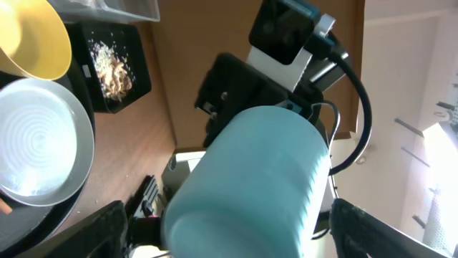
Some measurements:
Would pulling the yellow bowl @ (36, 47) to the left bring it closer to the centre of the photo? No.
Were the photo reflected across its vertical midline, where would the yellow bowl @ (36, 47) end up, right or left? Right.
